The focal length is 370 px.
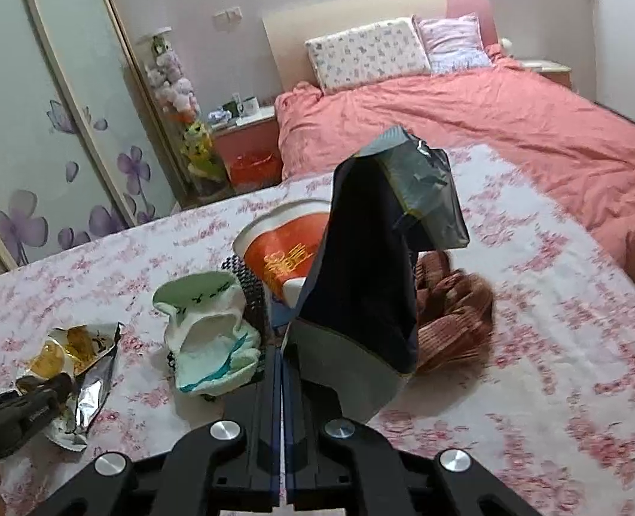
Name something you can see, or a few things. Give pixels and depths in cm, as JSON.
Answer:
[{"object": "paper cup", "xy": [290, 253], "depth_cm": 24.3}, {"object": "dark blue wrapper", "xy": [374, 289], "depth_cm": 10.4}, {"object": "pink bed", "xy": [523, 139], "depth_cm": 101.0}, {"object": "pale sock", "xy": [212, 336], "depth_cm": 25.2}]

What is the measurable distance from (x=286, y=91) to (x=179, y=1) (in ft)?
2.957

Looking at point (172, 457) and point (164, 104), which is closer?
point (172, 457)

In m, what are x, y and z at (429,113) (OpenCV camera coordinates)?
(0.450, -0.571, 1.339)

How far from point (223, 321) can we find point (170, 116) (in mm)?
2148

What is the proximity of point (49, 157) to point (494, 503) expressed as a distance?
160.1cm

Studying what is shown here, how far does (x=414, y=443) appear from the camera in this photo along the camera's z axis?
0.172m

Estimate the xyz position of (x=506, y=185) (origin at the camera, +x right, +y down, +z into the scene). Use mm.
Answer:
(200, -76, 348)

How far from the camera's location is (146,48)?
5.884ft

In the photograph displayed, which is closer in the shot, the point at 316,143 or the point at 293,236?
the point at 293,236

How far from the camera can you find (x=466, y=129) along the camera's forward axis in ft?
3.792

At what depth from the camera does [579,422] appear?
14.9 centimetres

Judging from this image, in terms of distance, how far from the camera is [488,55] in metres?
1.857

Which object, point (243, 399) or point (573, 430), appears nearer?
point (243, 399)

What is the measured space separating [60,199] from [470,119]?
160.5cm

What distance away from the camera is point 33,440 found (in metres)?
0.205

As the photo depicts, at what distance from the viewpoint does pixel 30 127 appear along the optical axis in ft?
3.360

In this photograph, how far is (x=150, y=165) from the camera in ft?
6.497
